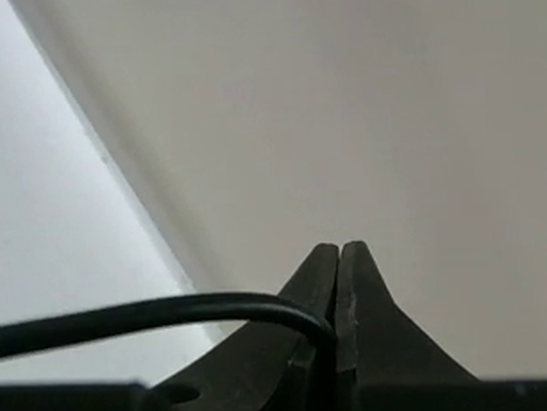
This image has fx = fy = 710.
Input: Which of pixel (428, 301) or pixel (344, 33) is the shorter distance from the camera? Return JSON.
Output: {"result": "pixel (344, 33)"}
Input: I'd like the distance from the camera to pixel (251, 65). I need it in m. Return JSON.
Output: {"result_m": 0.518}
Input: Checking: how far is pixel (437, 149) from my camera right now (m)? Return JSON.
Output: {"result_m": 0.490}
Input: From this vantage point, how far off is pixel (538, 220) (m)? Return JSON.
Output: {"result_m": 0.486}
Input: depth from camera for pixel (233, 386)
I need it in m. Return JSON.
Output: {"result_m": 0.078}
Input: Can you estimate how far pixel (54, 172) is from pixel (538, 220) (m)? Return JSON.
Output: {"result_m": 0.362}
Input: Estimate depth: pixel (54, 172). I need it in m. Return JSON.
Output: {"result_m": 0.559}
